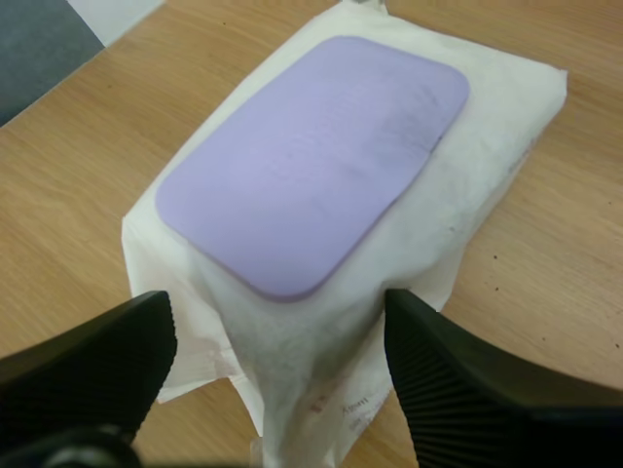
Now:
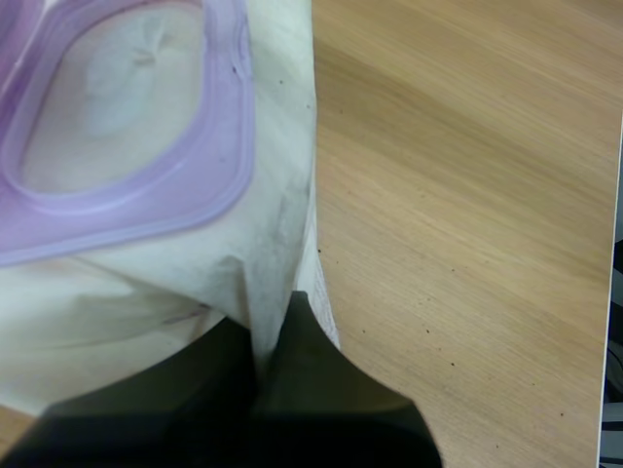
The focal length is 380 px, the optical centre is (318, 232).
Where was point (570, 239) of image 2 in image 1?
out of view
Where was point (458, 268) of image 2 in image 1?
out of view
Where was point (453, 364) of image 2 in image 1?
out of view
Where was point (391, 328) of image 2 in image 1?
[574, 338]
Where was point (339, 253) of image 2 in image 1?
[515, 261]
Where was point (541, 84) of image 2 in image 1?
out of view
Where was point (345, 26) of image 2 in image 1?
[516, 28]
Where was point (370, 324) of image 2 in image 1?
[550, 332]
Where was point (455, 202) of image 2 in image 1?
out of view
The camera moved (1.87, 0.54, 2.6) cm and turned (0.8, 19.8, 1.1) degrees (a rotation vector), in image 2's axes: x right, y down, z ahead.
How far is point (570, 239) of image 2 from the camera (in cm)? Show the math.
In image 1: out of view, so can't triangulate
Estimated depth ≈ 21.3 cm
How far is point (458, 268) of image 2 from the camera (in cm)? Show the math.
In image 1: out of view, so can't triangulate
Estimated depth ≈ 18.9 cm
